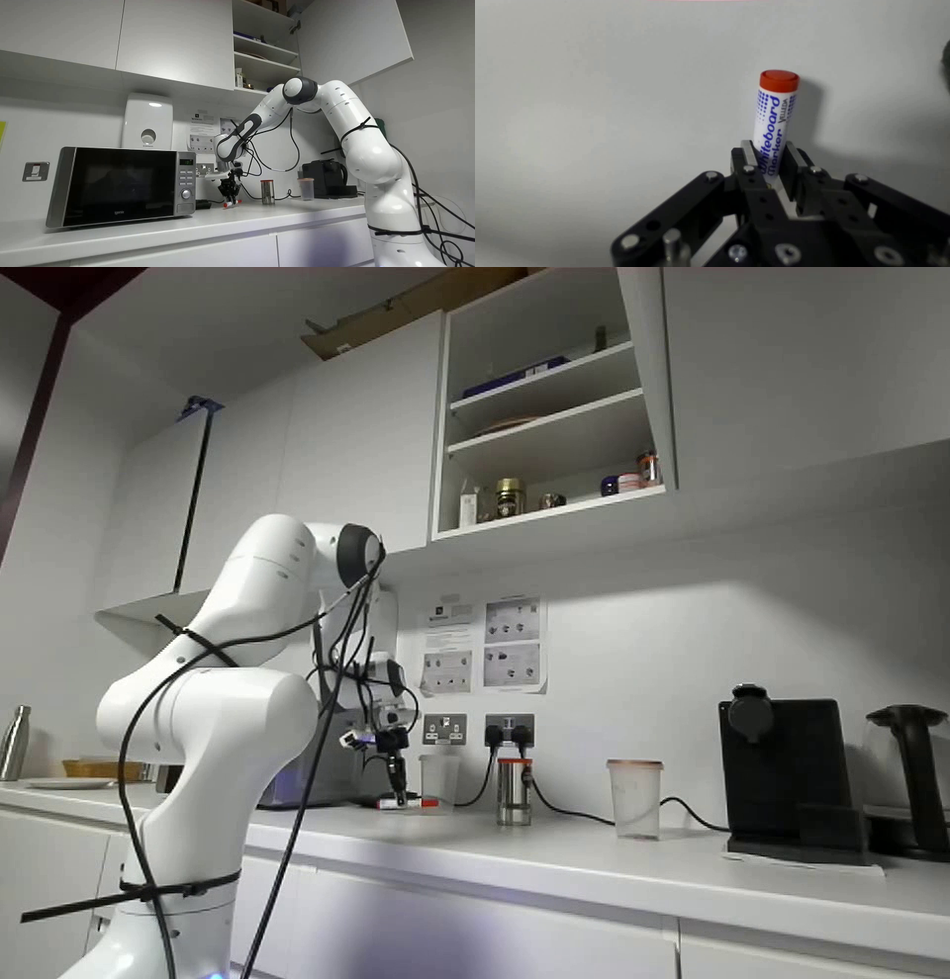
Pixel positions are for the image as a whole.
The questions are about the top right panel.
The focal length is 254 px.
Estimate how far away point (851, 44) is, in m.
0.145
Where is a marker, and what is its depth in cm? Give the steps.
Location: (774, 122)
Edge pixels: (754, 123), (786, 128)
Apparent span = √((786 − 754)² + (128 − 123)²) = 32 px
True span ≈ 1.8 cm
Depth = focal length × true span ÷ apparent span = 254 × 1.8 ÷ 32 = 14.3 cm
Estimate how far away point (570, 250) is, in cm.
28.2
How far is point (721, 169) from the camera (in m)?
0.203
